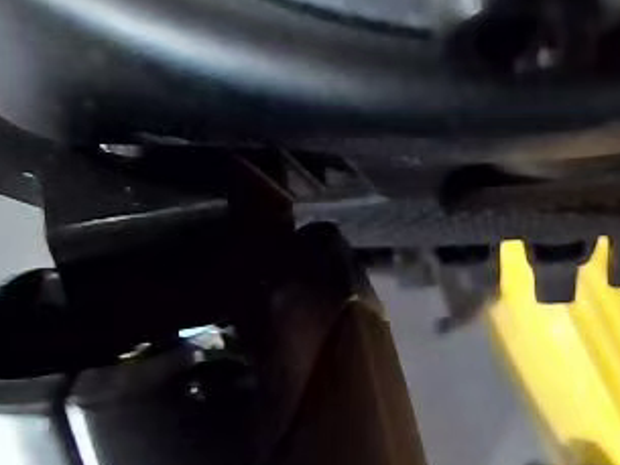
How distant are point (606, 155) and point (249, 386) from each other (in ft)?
0.142

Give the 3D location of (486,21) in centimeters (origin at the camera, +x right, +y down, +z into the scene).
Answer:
(1.4, -1.7, 5.2)

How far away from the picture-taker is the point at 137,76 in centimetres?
6.5

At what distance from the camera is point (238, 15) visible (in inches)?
2.34

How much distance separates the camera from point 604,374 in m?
0.281

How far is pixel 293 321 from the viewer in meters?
0.065

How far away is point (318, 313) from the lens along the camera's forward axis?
0.224 feet

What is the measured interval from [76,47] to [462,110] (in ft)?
0.118

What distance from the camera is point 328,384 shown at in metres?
0.066

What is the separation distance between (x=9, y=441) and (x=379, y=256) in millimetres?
66

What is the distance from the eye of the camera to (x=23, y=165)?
0.081 m

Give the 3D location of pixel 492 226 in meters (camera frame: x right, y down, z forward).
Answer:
(0.026, -0.001, 0.086)

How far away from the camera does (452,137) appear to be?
0.061 metres

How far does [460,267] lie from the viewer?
106 millimetres

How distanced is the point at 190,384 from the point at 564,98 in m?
0.043

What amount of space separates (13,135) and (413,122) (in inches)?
1.87

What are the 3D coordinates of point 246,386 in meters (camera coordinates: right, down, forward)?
(-0.006, 0.014, 0.058)
